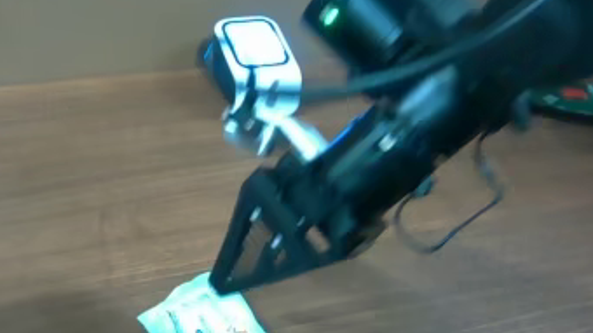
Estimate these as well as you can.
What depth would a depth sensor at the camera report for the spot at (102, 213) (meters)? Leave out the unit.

0.538

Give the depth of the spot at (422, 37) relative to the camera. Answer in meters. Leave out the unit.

0.328

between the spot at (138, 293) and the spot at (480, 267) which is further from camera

spot at (480, 267)

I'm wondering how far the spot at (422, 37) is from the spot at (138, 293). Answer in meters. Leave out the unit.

0.303

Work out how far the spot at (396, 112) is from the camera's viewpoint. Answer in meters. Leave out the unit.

0.338

